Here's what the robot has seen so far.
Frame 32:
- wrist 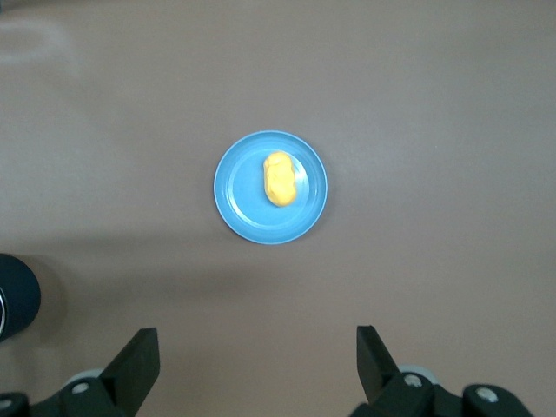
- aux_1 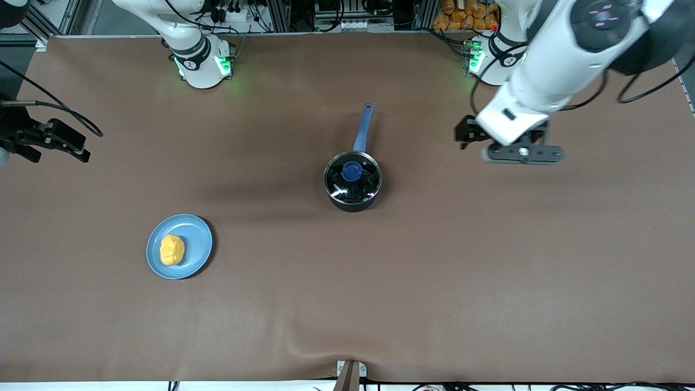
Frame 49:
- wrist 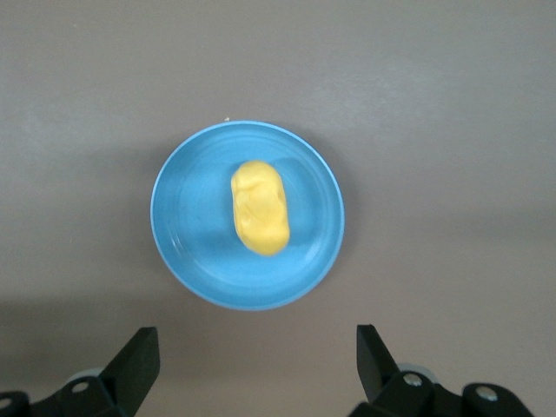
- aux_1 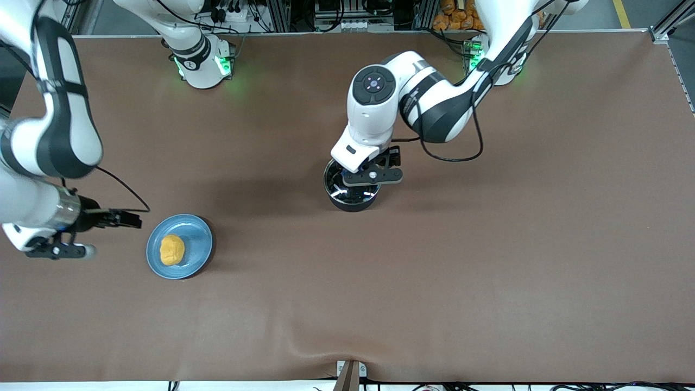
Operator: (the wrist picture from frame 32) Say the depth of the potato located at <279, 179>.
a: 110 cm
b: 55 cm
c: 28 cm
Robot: b
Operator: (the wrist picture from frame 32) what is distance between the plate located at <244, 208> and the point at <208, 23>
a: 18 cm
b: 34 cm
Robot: b
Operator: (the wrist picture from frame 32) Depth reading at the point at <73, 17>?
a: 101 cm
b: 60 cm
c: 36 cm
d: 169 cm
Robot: b
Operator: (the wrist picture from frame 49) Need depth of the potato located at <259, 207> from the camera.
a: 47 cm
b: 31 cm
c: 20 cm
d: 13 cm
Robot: b
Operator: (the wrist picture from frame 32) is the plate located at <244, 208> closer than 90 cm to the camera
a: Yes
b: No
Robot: a
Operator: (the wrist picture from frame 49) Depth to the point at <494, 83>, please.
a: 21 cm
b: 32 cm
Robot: b
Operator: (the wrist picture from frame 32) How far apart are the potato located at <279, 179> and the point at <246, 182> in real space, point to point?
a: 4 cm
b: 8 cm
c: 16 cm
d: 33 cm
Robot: b
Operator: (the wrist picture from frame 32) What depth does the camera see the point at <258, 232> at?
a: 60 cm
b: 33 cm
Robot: a
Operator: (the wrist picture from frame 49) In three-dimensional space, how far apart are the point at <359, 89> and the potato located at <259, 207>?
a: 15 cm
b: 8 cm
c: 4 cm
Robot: a
